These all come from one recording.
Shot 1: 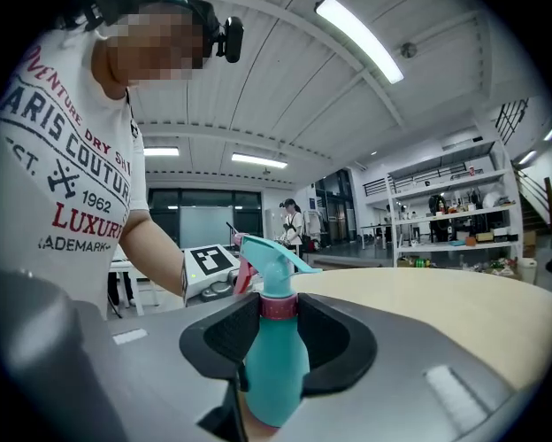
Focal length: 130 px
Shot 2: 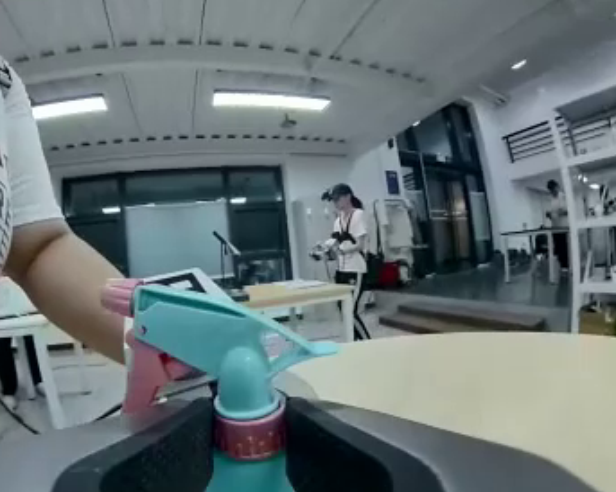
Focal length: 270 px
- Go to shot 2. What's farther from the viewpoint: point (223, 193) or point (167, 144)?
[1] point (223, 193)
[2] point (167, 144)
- 1
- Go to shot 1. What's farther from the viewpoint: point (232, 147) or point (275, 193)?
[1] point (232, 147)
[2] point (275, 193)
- 2
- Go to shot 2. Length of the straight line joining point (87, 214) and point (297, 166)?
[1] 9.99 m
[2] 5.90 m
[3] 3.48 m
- 3
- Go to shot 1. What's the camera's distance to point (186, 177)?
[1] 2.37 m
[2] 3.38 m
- 2
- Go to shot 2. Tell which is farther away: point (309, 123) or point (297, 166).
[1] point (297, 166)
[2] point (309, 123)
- 1
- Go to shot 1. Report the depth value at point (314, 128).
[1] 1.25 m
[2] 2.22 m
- 2
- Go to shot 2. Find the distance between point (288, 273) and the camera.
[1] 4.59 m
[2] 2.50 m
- 1
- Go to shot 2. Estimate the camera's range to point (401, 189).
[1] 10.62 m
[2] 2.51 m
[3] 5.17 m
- 3
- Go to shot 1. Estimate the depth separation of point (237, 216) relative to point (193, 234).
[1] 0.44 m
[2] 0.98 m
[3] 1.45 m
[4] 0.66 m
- 4
